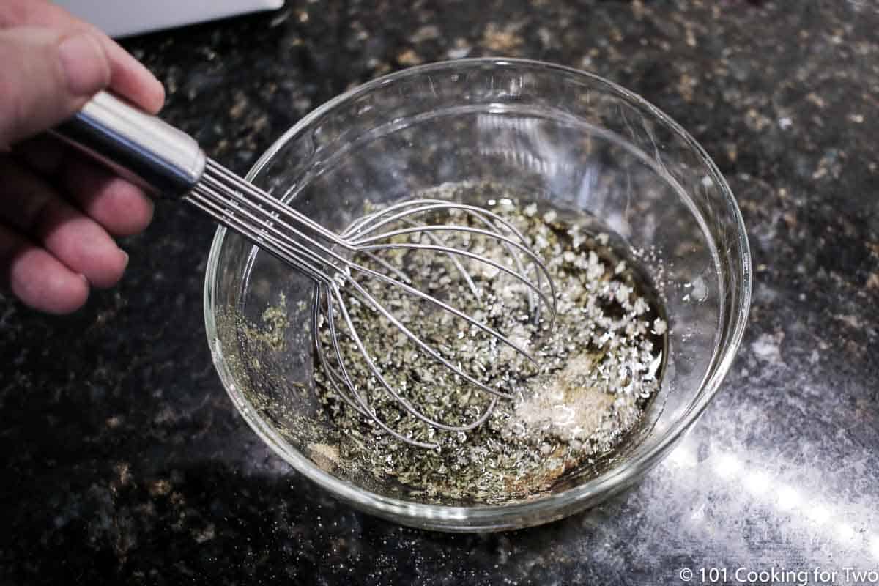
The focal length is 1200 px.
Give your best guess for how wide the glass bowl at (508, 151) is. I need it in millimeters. 172
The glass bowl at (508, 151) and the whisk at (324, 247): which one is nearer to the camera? whisk
